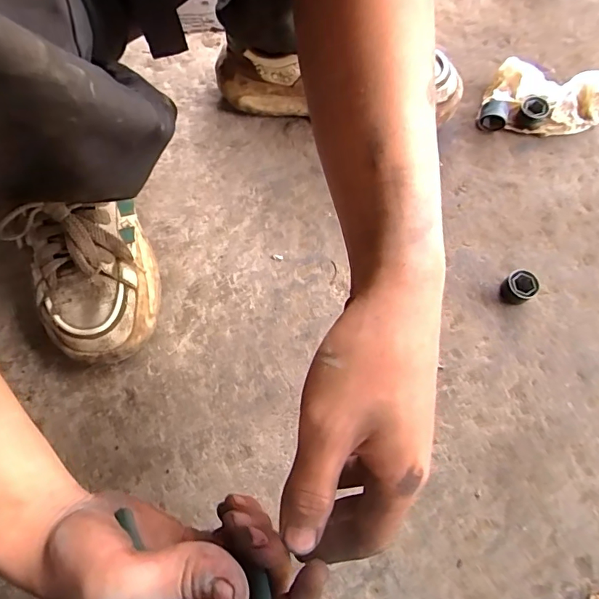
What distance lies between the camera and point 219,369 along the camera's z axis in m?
0.405

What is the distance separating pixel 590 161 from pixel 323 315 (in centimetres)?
33.9

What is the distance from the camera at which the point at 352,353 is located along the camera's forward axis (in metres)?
0.177

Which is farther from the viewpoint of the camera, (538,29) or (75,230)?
(538,29)

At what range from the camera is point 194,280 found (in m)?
0.437

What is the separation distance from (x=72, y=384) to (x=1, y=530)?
0.210 m

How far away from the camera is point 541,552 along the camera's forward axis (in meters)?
0.352

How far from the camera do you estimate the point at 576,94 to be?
466 millimetres

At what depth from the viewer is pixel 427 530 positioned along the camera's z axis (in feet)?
1.180

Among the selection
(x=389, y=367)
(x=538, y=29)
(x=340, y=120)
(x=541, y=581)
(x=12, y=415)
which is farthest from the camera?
(x=538, y=29)

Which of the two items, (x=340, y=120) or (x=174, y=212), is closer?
(x=340, y=120)

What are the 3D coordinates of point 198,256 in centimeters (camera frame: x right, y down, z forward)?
(-10.4, -4.5, 44.6)

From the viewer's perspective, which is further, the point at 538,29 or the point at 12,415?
the point at 538,29

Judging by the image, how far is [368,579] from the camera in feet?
1.129

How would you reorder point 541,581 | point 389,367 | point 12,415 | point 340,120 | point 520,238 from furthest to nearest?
point 520,238, point 541,581, point 12,415, point 340,120, point 389,367

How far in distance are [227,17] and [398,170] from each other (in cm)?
27.9

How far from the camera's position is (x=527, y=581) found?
345 mm

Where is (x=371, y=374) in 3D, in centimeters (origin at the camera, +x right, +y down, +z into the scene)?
(2.9, 3.0, 17.4)

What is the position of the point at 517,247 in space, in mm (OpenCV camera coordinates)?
(222, -53, 438)

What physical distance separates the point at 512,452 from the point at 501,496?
38mm

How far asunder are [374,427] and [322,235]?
0.298m

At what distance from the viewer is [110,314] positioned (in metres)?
0.368

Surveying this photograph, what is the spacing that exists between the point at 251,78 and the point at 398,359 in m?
0.401
